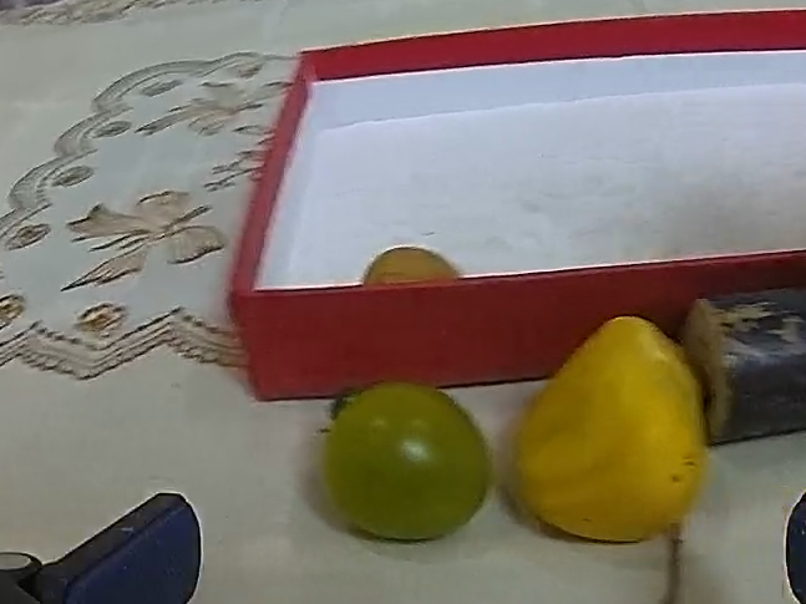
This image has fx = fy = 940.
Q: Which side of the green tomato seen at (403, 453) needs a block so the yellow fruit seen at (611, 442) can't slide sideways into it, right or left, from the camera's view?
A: right
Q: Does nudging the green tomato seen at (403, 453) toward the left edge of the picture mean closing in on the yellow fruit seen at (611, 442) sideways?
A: no
